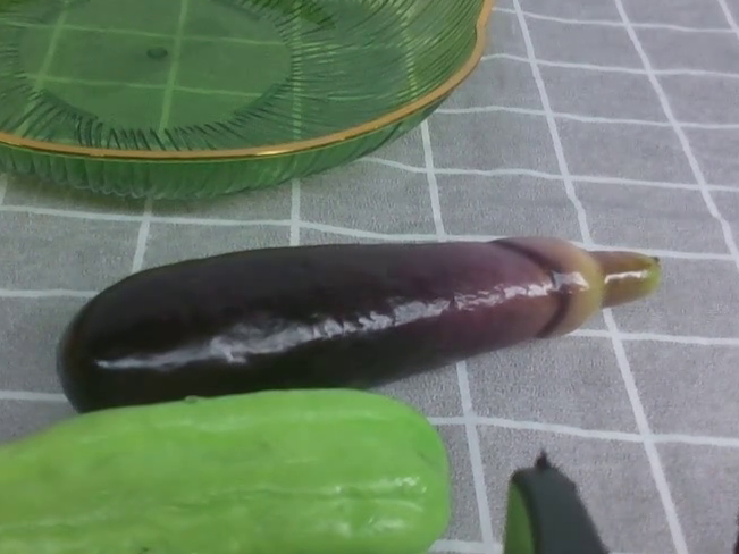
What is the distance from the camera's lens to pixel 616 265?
0.994 ft

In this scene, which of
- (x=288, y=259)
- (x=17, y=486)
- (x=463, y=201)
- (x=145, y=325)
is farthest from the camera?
(x=463, y=201)

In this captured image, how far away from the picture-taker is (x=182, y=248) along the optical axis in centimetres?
31.8

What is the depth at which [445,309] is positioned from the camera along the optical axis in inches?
10.63

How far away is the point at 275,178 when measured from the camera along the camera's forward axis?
1.070 ft

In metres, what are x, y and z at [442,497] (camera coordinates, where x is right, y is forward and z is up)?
(0.015, 0.222, -0.047)

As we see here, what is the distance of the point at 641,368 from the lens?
30.5 cm

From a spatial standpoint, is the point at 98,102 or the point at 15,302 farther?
the point at 98,102

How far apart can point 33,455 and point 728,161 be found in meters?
0.286

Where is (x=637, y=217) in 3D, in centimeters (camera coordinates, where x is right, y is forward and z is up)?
(8.9, 36.0, 2.0)

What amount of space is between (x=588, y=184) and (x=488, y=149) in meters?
0.037

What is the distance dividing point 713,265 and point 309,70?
165 millimetres

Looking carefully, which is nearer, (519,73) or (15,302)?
(15,302)

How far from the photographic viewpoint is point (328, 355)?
0.835 ft

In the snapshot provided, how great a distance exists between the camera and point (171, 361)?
23.6 cm

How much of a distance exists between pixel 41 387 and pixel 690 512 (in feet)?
0.558

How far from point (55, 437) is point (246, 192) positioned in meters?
0.155

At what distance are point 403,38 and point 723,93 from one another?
0.129 metres

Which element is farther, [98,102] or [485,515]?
[98,102]

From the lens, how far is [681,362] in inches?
12.16

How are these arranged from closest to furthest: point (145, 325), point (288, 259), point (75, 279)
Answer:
point (145, 325), point (288, 259), point (75, 279)

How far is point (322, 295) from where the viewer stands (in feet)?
0.843

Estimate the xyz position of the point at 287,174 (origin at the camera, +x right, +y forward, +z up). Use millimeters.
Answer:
(-26, 324, 32)
